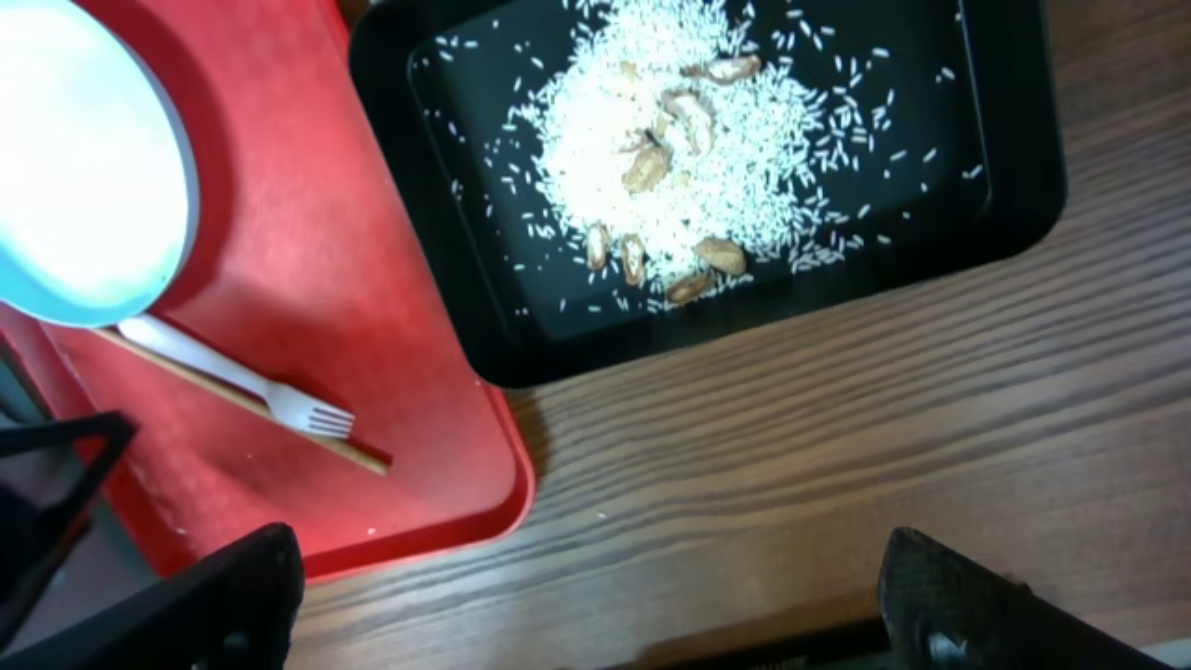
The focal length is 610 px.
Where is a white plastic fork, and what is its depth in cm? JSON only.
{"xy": [300, 410], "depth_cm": 36.6}
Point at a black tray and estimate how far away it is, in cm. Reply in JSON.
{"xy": [987, 118], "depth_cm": 26.5}
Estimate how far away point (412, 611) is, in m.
0.414
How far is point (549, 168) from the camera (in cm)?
30.3
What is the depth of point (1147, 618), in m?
0.330
